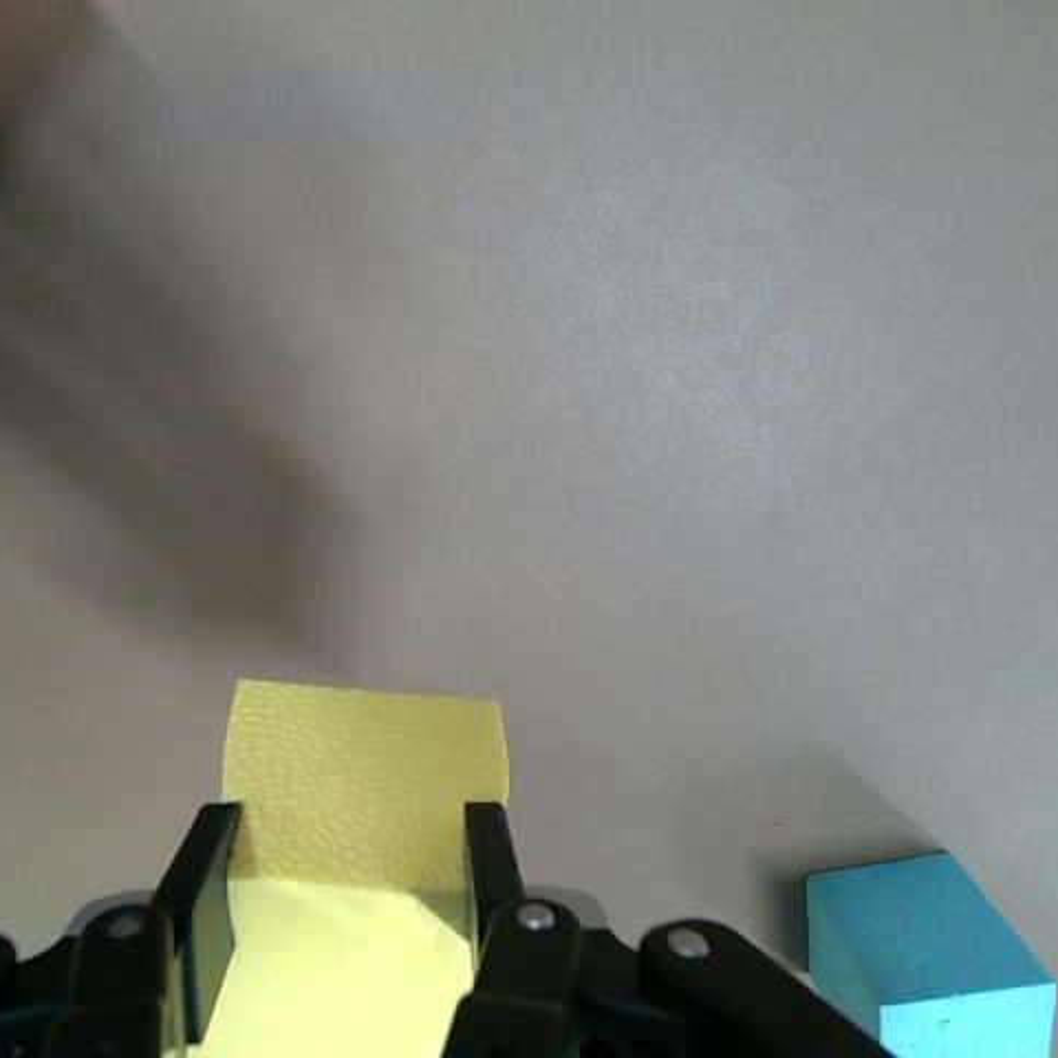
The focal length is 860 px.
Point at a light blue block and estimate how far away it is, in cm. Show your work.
Position in the image: (926, 955)
Edge pixels: (807, 954), (1032, 954)
Span in the image = 1032 − 807 = 225 px
Actual span ≈ 8.0 cm
Depth = focal length × actual span / span in the image = 860 × 8.0 / 225 = 30.6 cm
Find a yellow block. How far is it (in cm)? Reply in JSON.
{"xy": [364, 805], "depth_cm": 15.8}
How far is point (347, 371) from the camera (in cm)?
26.8
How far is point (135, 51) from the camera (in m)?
0.234
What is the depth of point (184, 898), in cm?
12.4
